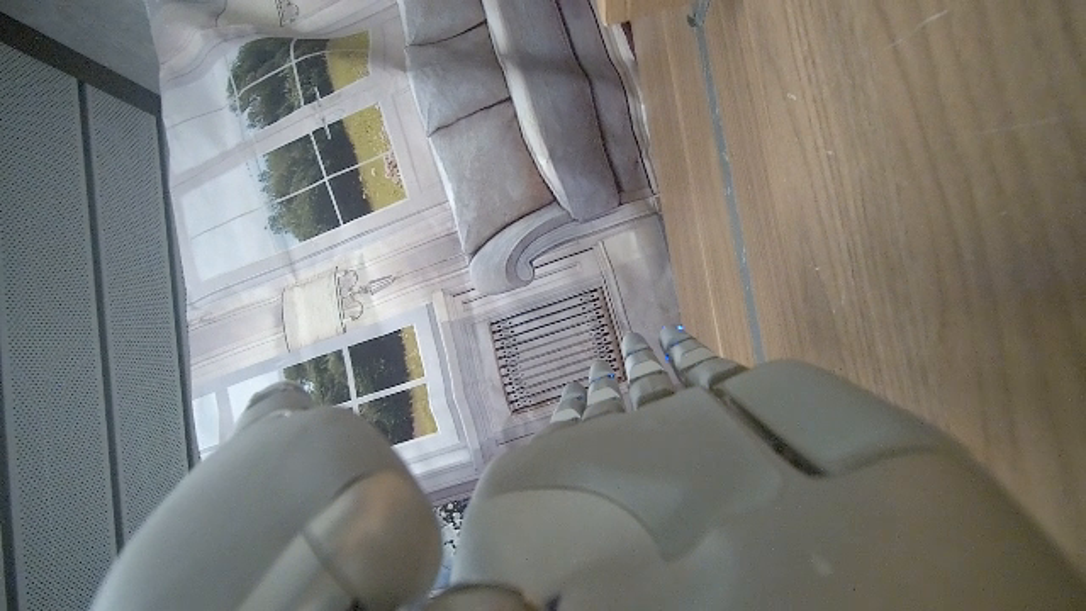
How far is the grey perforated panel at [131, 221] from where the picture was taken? 120.8 cm.
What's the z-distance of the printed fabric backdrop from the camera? 65.3 cm.
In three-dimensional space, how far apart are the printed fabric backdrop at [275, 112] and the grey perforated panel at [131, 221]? 100.8 cm.
